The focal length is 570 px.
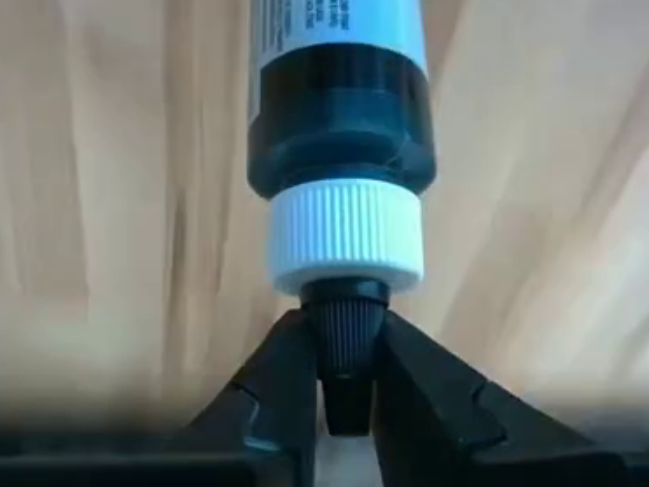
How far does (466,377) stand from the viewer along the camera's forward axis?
7.8 cm

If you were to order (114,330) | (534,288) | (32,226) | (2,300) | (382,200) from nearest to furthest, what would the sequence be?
1. (382,200)
2. (32,226)
3. (2,300)
4. (114,330)
5. (534,288)

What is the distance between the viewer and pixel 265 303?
268 millimetres

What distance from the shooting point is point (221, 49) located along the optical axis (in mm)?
191

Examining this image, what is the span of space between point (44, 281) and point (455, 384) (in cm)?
21.5

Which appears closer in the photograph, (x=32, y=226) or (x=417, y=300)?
(x=32, y=226)

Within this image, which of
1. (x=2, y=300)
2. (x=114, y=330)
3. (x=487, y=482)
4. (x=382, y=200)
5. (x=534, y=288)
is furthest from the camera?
(x=534, y=288)

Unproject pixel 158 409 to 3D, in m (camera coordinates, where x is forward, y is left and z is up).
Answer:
(0.306, 0.091, -0.090)

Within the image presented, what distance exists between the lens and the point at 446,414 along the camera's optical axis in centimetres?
7.0

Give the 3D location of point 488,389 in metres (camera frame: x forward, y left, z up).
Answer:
(0.075, -0.021, -0.019)

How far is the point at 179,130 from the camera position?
0.207 metres

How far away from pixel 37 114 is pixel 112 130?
26 millimetres

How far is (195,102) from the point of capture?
0.661 ft

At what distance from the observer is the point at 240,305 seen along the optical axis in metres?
0.267

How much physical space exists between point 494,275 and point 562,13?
0.123 meters

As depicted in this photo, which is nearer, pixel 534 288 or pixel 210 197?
pixel 210 197

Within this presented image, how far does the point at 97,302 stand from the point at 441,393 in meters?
0.213

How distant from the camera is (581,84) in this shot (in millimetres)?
221

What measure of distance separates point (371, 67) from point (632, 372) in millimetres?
323

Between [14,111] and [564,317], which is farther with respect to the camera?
[564,317]

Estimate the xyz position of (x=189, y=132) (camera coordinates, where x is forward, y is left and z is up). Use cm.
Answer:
(20.9, 5.0, 4.1)

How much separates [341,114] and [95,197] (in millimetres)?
157

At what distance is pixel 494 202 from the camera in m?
0.250
